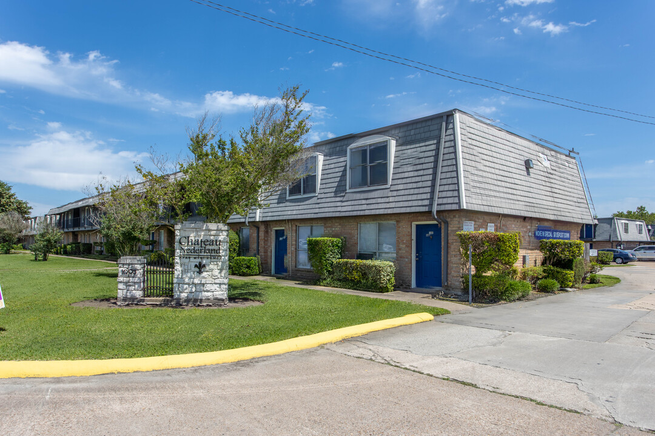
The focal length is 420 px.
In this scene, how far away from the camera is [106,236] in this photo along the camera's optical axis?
2181cm

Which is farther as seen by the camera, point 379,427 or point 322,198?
point 322,198

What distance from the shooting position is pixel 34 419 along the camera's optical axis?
13.0ft

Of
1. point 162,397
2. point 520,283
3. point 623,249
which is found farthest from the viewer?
point 623,249

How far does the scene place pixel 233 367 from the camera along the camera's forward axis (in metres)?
5.76

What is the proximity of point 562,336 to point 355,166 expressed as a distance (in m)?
9.45

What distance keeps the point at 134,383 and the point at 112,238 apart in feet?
51.6

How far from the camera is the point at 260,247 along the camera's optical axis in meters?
19.5

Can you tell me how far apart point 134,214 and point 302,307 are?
10.2m

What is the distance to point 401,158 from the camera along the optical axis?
1411cm

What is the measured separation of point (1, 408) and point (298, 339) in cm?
386

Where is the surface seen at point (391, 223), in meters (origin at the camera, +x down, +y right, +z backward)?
(0.17, 2.15, -14.24)

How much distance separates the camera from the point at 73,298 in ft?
37.1

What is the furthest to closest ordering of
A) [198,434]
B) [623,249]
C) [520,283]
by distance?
[623,249] → [520,283] → [198,434]

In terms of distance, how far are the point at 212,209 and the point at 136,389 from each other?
6662 mm

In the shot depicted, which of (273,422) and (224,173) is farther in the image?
(224,173)

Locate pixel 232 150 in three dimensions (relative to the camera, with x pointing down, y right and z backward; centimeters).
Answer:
(-169, -238, -1063)

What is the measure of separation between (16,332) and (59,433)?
14.9ft

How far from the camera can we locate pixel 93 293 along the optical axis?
40.2ft

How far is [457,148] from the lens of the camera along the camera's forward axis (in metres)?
12.5

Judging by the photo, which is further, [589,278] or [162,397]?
[589,278]

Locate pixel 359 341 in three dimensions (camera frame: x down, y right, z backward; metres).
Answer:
(2.10, 0.55, -7.18)

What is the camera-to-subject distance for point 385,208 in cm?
1388
